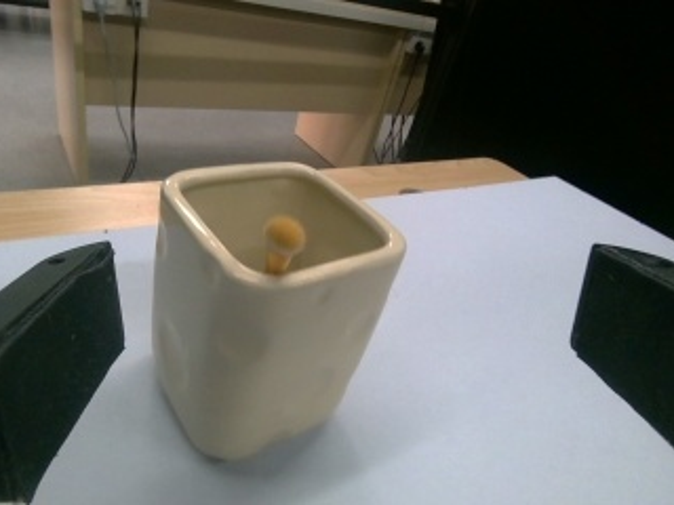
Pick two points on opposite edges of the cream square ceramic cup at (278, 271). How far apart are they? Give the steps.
Real span: about 12.8 cm
Edge pixels: (270, 443), (283, 166)
Apparent span = sqrt((283 - 270)^2 + (443 - 166)^2) = 277 px
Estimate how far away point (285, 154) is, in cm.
221.4
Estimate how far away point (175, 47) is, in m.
1.412
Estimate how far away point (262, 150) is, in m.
2.189
